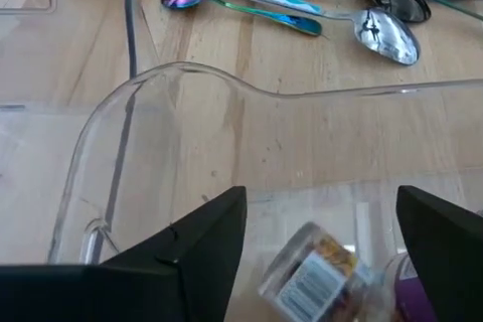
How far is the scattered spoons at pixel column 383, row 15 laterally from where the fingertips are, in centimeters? 6.2 centimeters to the right.
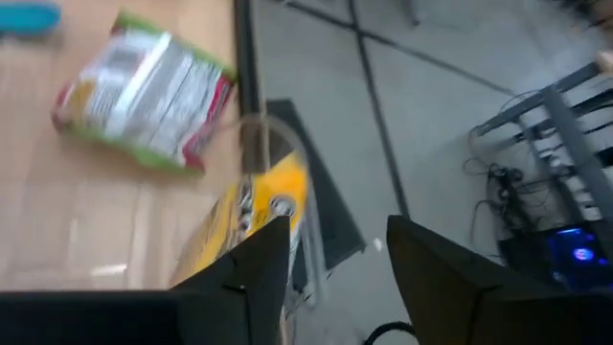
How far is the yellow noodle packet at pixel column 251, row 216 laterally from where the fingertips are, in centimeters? 4.1 centimeters to the left.
